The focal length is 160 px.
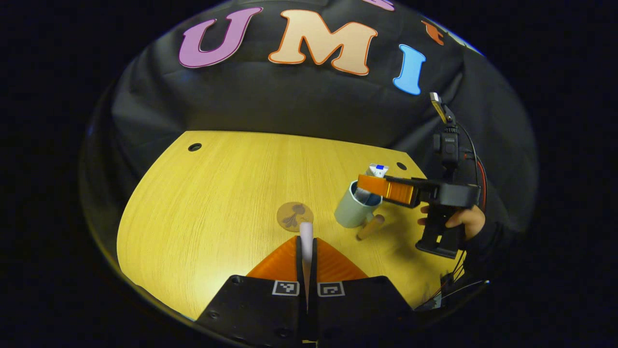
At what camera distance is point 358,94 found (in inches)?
18.70

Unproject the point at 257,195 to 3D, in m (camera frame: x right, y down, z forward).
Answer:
(-0.130, 0.053, 0.375)

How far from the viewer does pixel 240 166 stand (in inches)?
17.33

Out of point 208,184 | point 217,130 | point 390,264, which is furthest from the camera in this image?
point 217,130

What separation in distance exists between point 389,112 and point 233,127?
2.123ft

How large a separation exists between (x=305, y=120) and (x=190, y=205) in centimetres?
50.1

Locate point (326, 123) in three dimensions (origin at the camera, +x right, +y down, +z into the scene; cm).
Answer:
(7.0, -23.9, 57.5)

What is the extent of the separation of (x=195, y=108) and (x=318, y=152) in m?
0.527

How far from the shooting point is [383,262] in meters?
0.281

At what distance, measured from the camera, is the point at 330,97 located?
0.482 meters

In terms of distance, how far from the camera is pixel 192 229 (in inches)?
9.97

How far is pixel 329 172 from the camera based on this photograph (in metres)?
0.495

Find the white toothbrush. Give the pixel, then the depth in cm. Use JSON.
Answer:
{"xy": [306, 234], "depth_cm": 14.0}

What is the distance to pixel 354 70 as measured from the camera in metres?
0.396

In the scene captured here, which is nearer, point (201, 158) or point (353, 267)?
point (353, 267)

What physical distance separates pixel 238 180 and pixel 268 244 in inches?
8.61

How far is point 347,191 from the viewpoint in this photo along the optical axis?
1.024ft

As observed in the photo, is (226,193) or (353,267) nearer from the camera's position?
(353,267)
